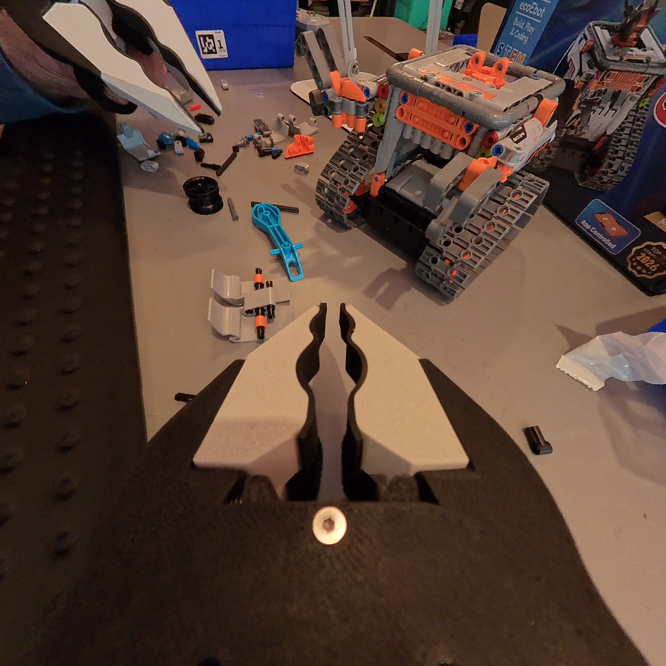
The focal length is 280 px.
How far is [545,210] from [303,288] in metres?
0.29

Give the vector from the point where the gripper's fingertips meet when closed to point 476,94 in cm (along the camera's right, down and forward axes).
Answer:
(8.2, -12.2, 0.8)

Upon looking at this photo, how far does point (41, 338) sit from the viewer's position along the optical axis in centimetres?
16.4

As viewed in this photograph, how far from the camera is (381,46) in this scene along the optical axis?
0.59 metres

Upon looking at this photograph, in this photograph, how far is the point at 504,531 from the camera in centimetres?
5.2

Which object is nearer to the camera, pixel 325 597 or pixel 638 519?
pixel 325 597

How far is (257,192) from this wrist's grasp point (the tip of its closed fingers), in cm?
20.6

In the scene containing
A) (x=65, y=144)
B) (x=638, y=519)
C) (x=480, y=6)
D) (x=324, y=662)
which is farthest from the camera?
(x=480, y=6)

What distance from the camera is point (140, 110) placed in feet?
1.19

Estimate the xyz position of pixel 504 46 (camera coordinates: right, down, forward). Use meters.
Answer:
(0.195, -0.325, 0.317)

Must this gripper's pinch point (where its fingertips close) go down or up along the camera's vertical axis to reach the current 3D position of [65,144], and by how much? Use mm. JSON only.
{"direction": "up", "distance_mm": 169}

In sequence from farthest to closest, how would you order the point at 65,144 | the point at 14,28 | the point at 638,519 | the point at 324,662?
the point at 65,144
the point at 14,28
the point at 638,519
the point at 324,662

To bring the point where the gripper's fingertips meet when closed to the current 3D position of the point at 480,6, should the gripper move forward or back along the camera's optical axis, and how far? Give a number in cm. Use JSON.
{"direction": "forward", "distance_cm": 219.6}

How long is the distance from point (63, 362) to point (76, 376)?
1.4cm

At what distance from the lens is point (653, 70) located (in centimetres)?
21.5

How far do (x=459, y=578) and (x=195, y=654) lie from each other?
3.9 cm

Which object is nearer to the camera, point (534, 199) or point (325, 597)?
point (325, 597)

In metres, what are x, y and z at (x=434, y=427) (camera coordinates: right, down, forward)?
(0.026, 0.024, 0.072)

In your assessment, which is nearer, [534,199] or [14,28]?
[534,199]

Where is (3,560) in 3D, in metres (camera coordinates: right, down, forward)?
(-0.133, 0.092, 0.112)

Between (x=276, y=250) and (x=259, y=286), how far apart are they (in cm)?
3.7

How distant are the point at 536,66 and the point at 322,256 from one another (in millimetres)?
306

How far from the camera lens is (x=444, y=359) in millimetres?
199

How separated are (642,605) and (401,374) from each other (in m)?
0.18

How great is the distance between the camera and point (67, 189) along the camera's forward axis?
23.6 centimetres

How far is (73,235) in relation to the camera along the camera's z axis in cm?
20.9

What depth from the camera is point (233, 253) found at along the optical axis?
0.788 feet
